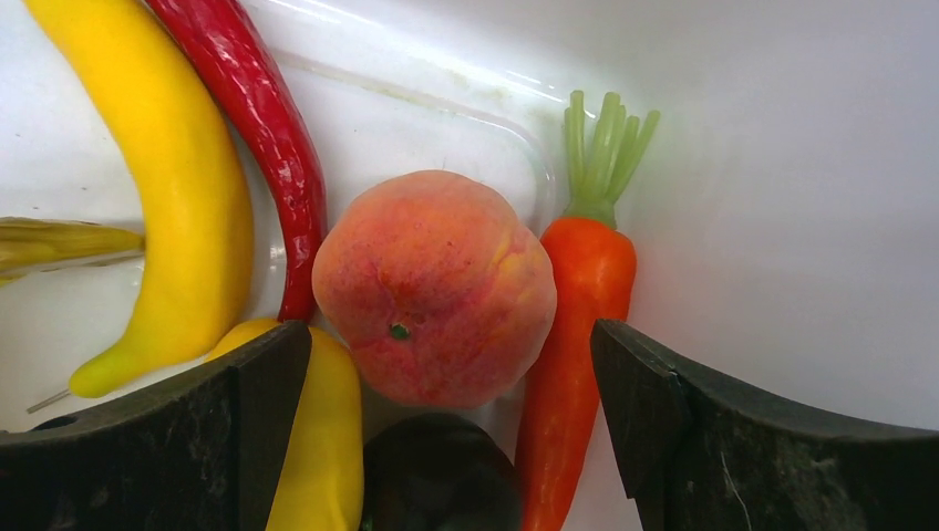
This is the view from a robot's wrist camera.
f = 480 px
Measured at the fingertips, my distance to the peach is 19 mm.
